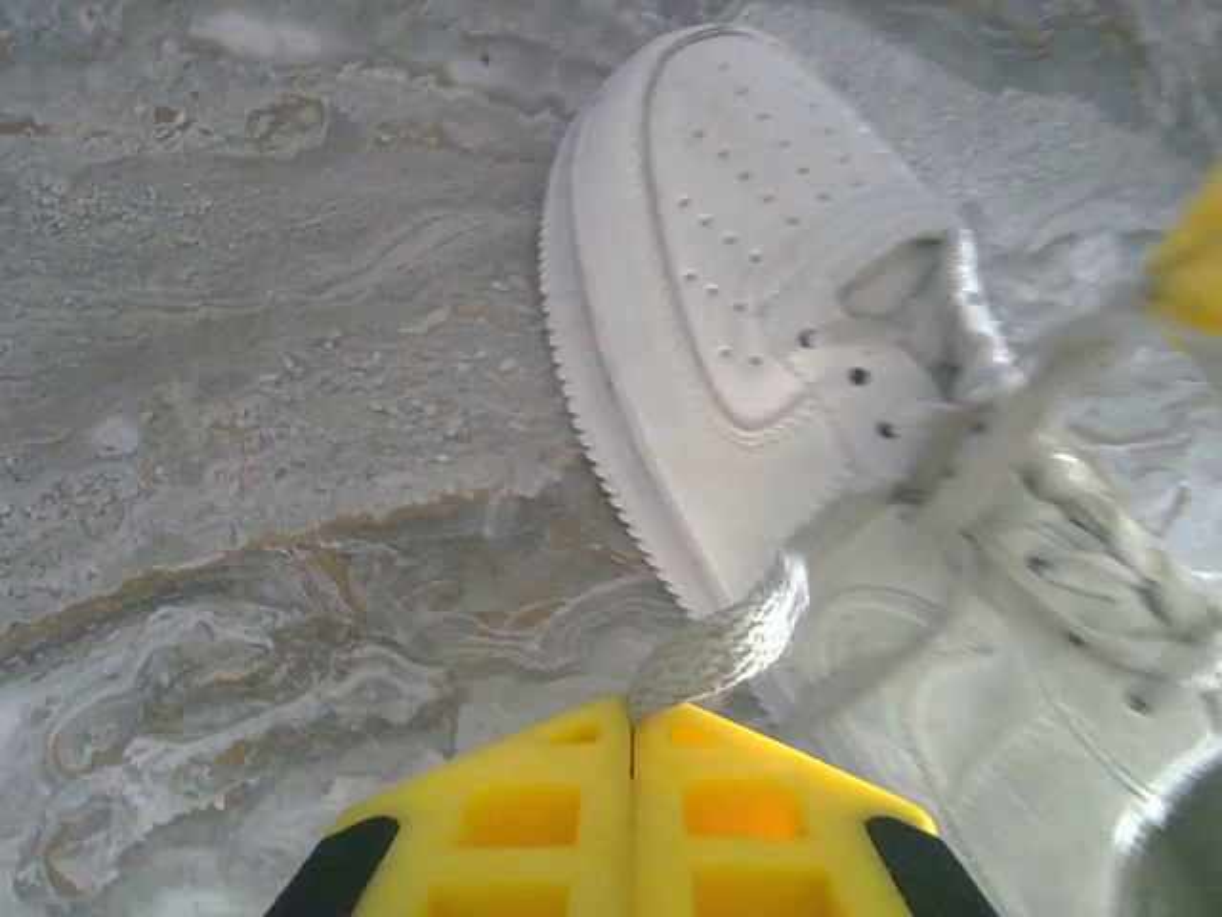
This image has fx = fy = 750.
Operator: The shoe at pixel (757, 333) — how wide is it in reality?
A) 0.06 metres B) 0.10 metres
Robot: B) 0.10 metres
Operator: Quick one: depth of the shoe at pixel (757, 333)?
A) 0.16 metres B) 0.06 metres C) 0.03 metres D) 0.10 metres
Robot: A) 0.16 metres
